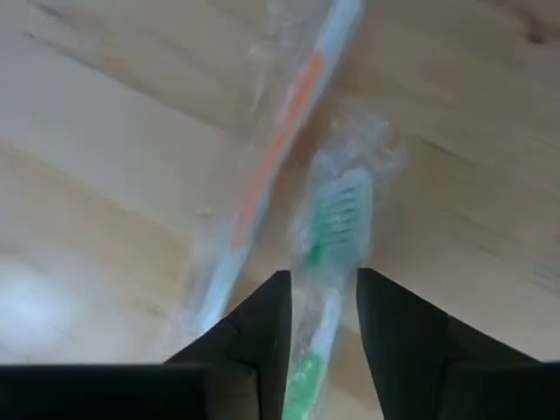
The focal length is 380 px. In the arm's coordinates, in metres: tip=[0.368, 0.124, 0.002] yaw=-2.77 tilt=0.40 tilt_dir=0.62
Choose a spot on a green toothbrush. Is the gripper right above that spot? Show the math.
Green toothbrush: pixel (328, 238)
Where the gripper would land: (332, 270)
Error right in the picture ≈ -0.002 m
Error up in the picture ≈ 0.011 m
Picture right, in the arm's axes = (cos(yaw), sin(yaw)) = (cos(-2.77), sin(-2.77)) = (-0.932, -0.363)
Picture up, in the arm's axes = (-sin(yaw), cos(yaw)) = (0.363, -0.932)
Move = error right * picture right + error up * picture up = -0.002 * (-0.932, -0.363) + 0.011 * (0.363, -0.932) = (0.006, -0.010) m
Target = tip + move = (0.368, 0.124) + (0.006, -0.010) = (0.374, 0.114) m
Length of the move = sqrt(0.006^2 + (-0.010)^2) = 0.012 m
Lined up (within 0.02 m)? 0.012 < 0.02, so yes
